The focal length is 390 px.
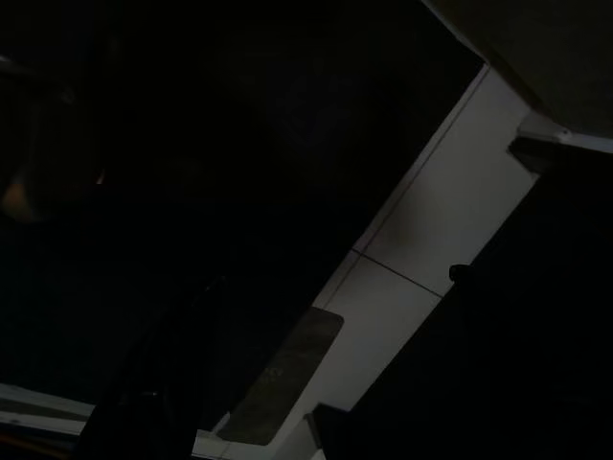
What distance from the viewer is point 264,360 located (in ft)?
2.234

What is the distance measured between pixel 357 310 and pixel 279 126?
0.359m

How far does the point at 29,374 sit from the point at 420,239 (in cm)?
64.7

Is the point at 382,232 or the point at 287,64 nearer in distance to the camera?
the point at 287,64

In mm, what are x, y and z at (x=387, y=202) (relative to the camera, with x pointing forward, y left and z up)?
(613, -129, 30)

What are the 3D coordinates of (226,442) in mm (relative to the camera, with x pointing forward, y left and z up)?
(732, 153, -422)

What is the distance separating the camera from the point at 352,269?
65.1 cm

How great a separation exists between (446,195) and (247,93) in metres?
0.359

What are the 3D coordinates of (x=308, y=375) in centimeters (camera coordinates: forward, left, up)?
(72.1, -0.5, -28.8)

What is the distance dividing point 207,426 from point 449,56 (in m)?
0.741

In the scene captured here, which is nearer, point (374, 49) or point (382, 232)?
point (374, 49)

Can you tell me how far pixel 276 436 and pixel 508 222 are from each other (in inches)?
23.65

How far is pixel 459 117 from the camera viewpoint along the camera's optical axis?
586 mm

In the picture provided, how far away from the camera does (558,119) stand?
23.13 inches

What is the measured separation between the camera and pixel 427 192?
2.051ft

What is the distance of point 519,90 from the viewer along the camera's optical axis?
594 mm

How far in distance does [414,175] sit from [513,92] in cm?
19.7

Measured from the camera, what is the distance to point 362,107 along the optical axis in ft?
1.762

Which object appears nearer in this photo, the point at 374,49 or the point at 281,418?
the point at 374,49

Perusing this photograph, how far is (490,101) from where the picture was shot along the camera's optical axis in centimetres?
59.0

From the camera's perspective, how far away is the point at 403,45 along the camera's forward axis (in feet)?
1.721
